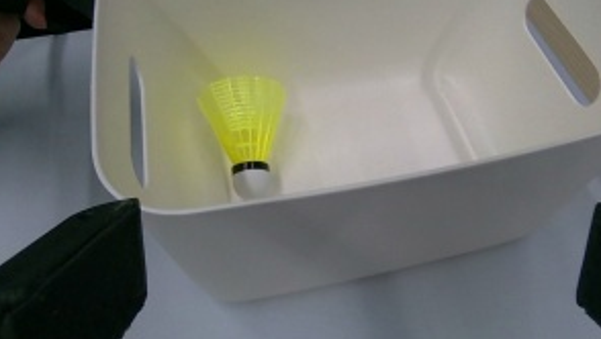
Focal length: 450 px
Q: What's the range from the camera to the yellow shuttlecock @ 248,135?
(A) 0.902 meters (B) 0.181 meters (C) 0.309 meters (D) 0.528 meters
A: (C)
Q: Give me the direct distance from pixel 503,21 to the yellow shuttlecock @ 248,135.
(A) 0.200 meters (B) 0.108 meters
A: (A)
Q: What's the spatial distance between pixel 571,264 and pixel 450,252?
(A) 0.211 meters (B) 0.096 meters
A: (B)
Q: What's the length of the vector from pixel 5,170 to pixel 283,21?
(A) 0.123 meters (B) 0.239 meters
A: (B)
